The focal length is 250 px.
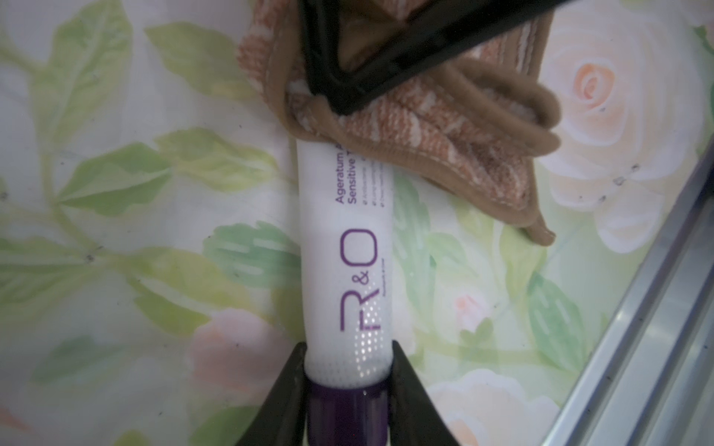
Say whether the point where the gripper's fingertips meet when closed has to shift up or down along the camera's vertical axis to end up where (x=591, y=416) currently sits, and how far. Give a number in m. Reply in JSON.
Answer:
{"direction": "down", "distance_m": 0.037}

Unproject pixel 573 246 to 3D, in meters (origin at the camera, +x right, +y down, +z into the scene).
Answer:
(0.110, 0.013, 0.124)

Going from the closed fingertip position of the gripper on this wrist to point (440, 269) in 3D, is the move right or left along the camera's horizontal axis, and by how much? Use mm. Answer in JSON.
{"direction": "right", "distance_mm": 38}

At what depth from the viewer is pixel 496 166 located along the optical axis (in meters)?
0.090

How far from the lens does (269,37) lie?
0.245ft

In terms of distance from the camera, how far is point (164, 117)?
0.092 m

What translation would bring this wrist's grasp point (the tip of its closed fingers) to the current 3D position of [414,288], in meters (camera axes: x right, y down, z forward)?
(0.026, -0.023, 0.010)

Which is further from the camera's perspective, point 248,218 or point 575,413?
point 575,413

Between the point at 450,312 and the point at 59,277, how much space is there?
0.144m

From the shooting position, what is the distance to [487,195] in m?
0.089

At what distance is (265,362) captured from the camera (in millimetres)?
91

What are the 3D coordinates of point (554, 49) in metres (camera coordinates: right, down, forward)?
(0.108, -0.085, 0.133)

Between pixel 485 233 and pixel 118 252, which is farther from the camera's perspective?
pixel 485 233

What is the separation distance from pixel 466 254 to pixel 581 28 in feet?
0.461

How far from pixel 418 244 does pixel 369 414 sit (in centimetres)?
6.0

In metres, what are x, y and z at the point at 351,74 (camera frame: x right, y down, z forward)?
(0.000, -0.039, 0.073)

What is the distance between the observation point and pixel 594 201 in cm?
12.9

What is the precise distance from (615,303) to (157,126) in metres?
0.220

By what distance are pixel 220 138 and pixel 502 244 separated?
0.128m

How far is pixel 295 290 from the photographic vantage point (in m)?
0.095

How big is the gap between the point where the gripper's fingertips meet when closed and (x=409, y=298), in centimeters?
3.2

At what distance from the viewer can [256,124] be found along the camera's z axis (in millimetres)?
98

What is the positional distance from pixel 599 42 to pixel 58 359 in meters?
0.279

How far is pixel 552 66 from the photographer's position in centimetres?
13.2
